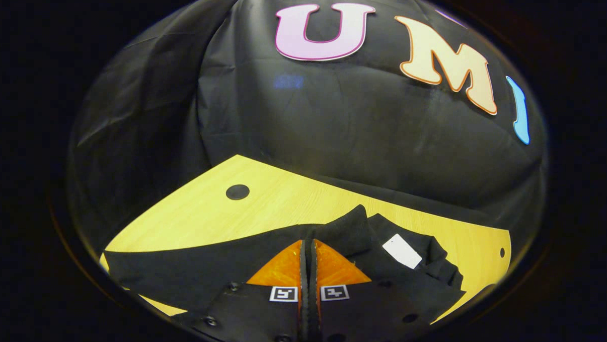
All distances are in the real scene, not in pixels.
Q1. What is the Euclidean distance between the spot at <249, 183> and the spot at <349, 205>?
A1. ~22.3 cm

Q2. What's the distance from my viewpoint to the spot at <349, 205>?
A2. Around 32.5 cm.

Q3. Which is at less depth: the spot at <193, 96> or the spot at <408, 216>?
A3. I'd say the spot at <408, 216>.

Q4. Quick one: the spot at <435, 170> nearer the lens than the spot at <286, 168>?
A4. Yes

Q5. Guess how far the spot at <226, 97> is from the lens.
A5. 48.5 cm from the camera.

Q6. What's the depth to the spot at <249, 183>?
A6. Looks like 35.4 cm.

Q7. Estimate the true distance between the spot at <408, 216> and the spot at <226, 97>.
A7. I'd say 66.9 cm.

